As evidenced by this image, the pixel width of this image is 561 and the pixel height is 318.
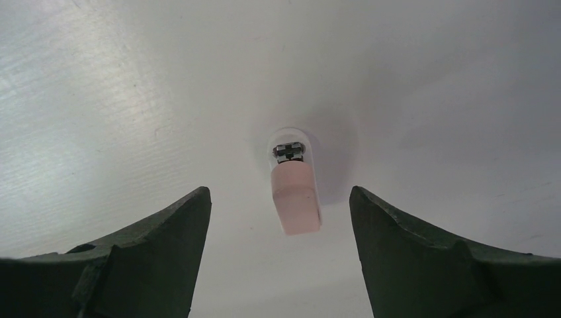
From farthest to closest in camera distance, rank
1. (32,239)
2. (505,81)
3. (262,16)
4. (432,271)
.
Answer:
(32,239)
(505,81)
(262,16)
(432,271)

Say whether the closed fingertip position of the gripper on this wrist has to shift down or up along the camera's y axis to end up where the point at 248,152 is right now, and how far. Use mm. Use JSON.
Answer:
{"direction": "up", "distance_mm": 21}

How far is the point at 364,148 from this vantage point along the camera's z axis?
0.600 ft

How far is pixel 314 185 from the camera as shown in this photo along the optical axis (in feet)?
0.500

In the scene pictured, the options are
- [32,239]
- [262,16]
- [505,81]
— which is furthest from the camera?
[32,239]

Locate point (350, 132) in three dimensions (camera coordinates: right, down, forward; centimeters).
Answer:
(4.2, -1.7, 17.7)

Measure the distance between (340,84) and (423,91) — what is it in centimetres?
4.9

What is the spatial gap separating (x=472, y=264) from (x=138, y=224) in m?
0.094

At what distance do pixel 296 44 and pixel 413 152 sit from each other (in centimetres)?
10.3

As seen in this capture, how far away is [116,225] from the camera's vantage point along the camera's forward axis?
0.208m

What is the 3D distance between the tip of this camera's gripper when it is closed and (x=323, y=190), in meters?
0.058

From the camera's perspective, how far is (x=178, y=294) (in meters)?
0.103

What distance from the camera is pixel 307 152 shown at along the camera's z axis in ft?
0.585

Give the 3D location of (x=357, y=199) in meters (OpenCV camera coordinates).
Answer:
(0.035, 0.019, 0.135)

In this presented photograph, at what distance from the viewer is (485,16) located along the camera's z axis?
0.146m

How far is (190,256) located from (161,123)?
0.087m

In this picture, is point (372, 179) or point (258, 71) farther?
point (372, 179)

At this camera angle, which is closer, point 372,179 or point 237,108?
point 237,108

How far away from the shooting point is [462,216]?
0.713 feet

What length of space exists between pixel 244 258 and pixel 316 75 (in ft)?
0.506

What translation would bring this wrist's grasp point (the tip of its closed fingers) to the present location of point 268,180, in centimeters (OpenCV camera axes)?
(-0.8, -0.3, 4.3)

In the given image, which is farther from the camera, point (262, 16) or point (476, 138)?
point (476, 138)

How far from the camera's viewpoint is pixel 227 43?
0.484ft

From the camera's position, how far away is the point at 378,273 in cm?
10.8

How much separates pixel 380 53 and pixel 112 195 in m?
0.193

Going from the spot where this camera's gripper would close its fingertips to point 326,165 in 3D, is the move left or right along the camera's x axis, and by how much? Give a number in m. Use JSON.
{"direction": "right", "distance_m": 0.031}

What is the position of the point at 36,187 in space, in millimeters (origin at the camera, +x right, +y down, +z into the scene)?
(-165, 19, 188)
